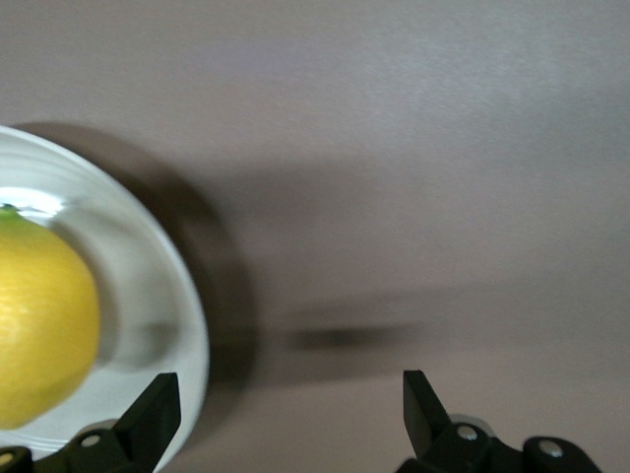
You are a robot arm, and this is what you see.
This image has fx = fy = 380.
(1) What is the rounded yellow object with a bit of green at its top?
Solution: A lemon
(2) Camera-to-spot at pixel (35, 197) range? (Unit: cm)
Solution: 18.3 centimetres
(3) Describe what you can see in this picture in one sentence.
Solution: A yellow lemon sits in a white dish at the left of a plain greyish surface, with two black gripper fingers at the bottom edge.
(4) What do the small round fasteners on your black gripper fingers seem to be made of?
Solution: Metal
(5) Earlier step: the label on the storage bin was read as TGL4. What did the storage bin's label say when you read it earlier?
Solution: The storage bin's label said TGL4.
